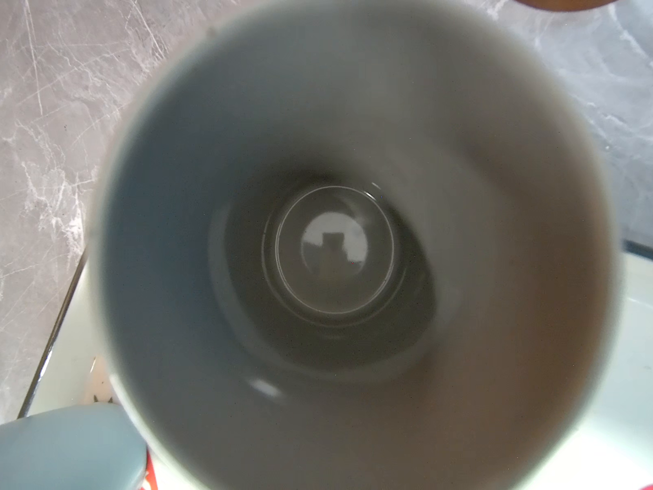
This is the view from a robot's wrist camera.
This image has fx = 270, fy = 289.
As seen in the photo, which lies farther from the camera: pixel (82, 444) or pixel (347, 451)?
pixel (82, 444)
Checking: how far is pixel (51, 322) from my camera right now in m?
0.185
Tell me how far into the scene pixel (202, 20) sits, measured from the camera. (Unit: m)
0.188
